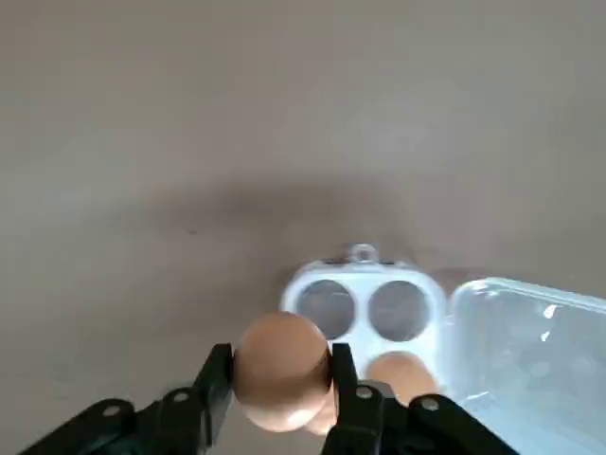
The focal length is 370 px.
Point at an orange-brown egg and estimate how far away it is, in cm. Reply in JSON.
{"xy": [281, 364], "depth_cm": 13.8}
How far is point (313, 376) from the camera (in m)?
0.139
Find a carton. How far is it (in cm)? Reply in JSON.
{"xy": [379, 307], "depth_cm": 23.5}
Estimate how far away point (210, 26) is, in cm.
23.8
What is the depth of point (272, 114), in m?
0.244
